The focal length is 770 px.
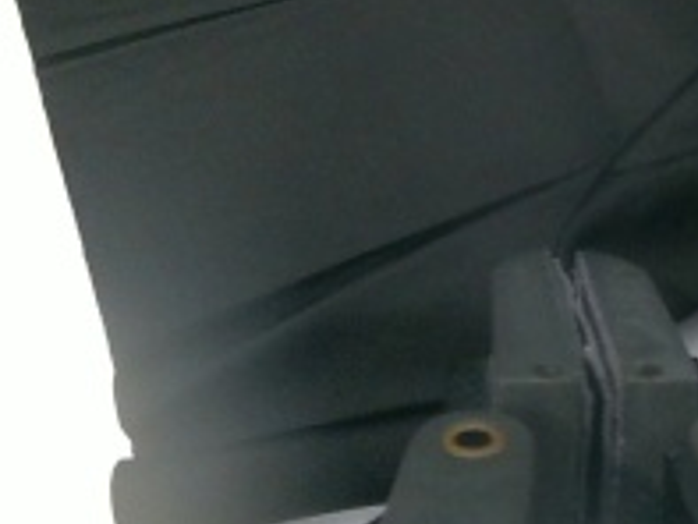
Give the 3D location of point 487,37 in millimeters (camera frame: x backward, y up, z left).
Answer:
(-169, 50, -31)

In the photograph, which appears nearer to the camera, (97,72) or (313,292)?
(313,292)

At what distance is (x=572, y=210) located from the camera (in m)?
0.135

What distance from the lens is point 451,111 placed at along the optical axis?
0.528ft

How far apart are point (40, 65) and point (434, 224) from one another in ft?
0.363

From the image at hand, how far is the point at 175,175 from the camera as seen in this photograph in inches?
6.51

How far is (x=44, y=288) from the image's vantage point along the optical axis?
0.151 meters

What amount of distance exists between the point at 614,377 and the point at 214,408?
6.4 centimetres

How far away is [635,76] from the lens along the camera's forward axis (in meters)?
0.154

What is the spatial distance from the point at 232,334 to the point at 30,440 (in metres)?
0.042

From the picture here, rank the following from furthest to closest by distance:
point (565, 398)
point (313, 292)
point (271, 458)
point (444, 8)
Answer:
point (444, 8) > point (313, 292) > point (271, 458) > point (565, 398)

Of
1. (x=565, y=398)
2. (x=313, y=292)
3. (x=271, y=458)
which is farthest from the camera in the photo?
(x=313, y=292)

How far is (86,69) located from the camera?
19.3 centimetres

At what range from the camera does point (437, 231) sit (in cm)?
13.9

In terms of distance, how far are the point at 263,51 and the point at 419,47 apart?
0.119 feet

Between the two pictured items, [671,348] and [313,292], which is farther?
[313,292]

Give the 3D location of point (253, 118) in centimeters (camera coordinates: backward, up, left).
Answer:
(-17.2, 3.1, 2.0)

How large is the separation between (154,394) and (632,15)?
0.124 meters

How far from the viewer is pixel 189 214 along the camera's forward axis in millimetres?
155

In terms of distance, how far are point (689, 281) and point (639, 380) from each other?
55mm

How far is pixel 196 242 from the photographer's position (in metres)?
0.148

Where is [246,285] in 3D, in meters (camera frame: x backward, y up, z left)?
(-0.137, -0.004, 0.017)

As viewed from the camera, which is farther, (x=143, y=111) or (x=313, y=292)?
(x=143, y=111)
